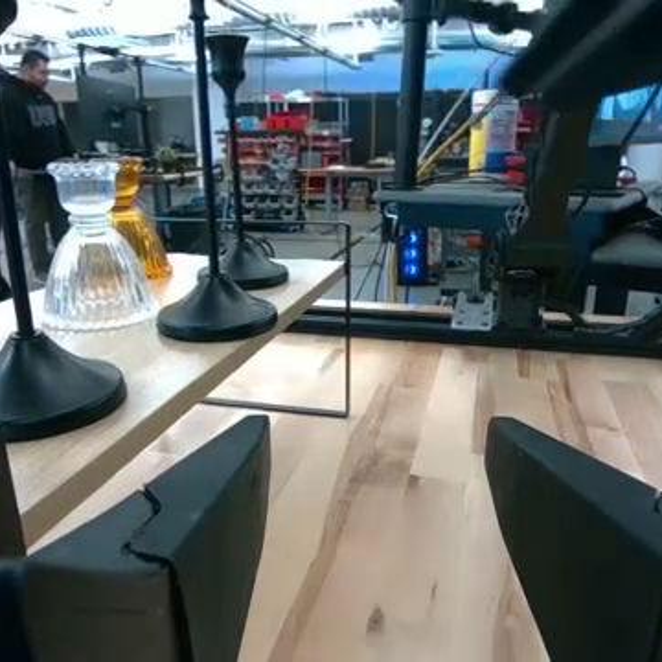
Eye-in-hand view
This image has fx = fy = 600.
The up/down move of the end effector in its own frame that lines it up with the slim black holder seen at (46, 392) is 0.05 m down.
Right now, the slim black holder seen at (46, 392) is 0.18 m from the gripper tips.
